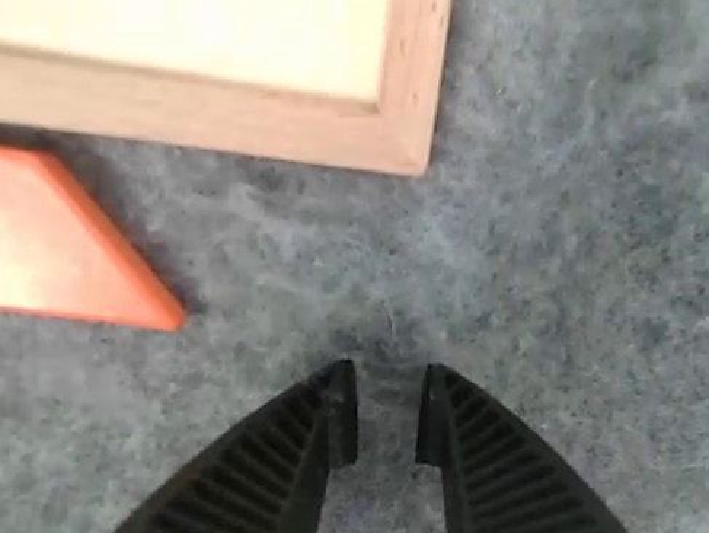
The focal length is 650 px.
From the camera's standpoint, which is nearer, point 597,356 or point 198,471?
point 198,471

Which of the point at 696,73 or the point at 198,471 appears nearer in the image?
the point at 198,471

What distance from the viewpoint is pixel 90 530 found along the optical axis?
12.4cm

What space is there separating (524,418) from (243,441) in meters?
0.06

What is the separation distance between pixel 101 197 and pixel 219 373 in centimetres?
3.6

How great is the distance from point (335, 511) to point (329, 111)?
0.245 feet

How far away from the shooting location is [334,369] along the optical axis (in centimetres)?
11.7

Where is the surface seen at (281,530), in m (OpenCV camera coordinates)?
(-0.009, 0.034, 0.085)

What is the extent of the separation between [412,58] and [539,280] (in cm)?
4.7

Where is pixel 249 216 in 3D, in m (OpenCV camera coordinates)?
(-0.018, -0.009, 0.117)

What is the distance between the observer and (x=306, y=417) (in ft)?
0.35

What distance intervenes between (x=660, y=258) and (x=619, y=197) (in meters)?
0.01

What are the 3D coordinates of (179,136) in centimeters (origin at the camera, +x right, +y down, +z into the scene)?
(-2.9, -2.2, 11.4)

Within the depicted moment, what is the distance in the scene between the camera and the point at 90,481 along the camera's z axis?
12.2 cm

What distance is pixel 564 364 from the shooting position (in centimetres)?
12.6

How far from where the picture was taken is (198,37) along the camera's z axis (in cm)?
11.2

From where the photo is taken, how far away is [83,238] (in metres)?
0.11

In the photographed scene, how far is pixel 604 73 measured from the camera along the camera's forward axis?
0.12 metres

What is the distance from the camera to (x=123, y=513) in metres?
0.12

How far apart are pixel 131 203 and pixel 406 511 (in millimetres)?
77
